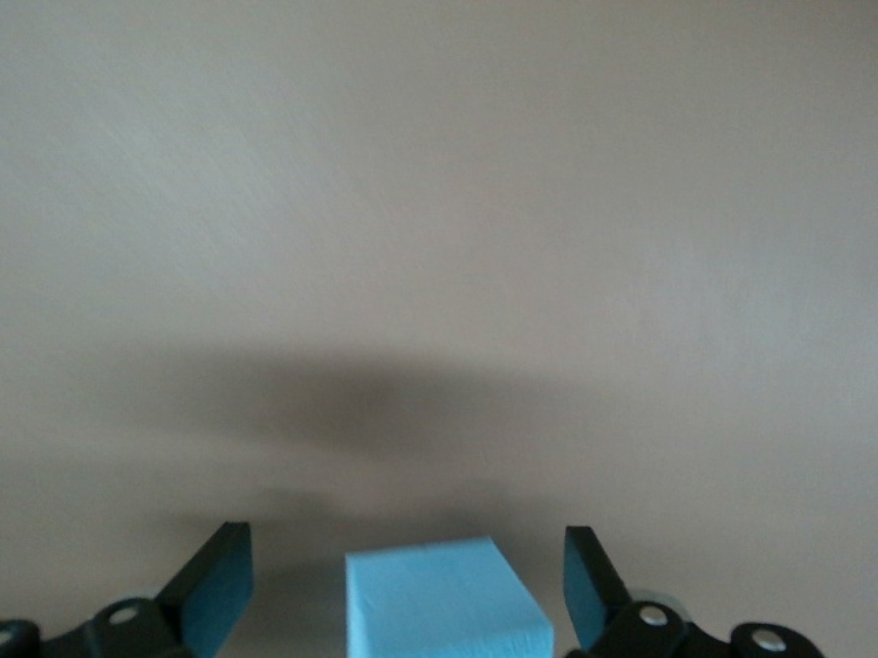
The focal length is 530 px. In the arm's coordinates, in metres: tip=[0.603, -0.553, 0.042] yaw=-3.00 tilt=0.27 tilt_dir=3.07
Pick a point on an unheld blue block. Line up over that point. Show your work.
Unheld blue block: at (447, 599)
Spot straight below the gripper: (391, 492)
Error right in the picture ≈ 0.008 m
Error up in the picture ≈ -0.014 m
Picture right, in the arm's axes = (cos(yaw), sin(yaw)) = (cos(-3.00), sin(-3.00)) = (-0.990, -0.141)
Picture up, in the arm's axes = (-sin(yaw), cos(yaw)) = (0.141, -0.990)
Move = error right * picture right + error up * picture up = 0.008 * (-0.990, -0.141) + (-0.014) * (0.141, -0.990) = (-0.010, 0.013) m
Target = tip + move = (0.603, -0.553) + (-0.010, 0.013) = (0.593, -0.540) m
Length of the move = sqrt((-0.010)^2 + 0.013^2) = 0.016 m
Lined up before moving (within 0.02 m)? 0.016 < 0.02, so yes
